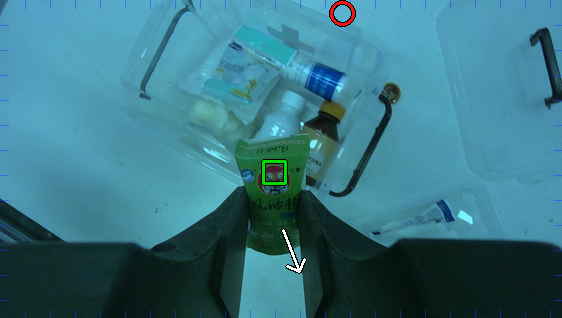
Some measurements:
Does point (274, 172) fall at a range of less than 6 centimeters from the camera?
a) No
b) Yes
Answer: a)
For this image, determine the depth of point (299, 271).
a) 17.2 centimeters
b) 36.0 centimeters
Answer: b)
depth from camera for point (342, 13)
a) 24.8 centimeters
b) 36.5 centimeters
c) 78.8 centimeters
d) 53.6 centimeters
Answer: b)
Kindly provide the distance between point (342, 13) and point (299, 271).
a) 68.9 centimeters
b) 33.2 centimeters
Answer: b)
